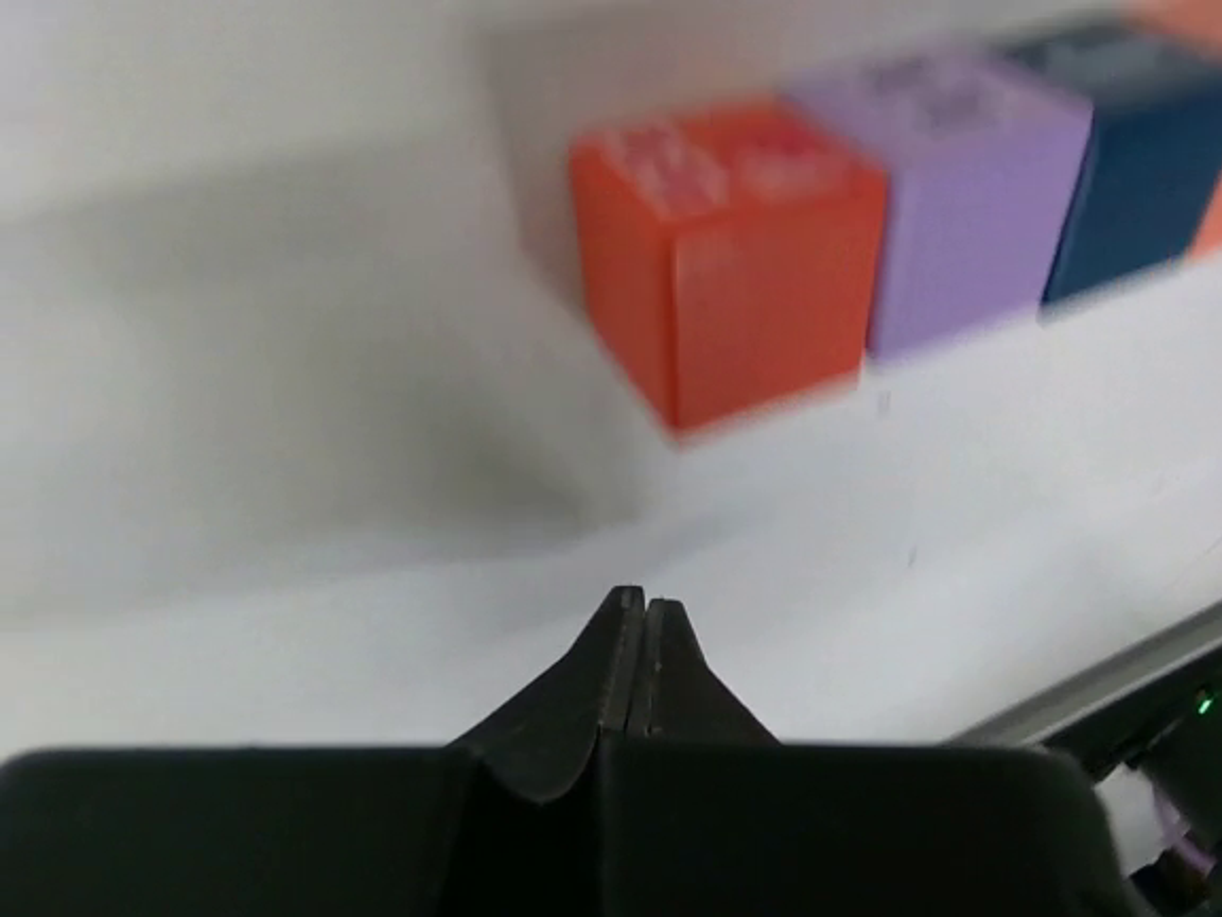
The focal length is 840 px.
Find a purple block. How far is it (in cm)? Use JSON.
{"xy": [979, 143], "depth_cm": 9.7}
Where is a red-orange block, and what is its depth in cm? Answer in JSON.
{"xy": [728, 221], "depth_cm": 9.0}
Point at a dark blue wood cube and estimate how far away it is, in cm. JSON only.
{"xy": [1172, 100], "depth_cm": 10.7}
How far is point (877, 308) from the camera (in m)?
0.109
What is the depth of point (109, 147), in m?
0.084
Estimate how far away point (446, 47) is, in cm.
9.2
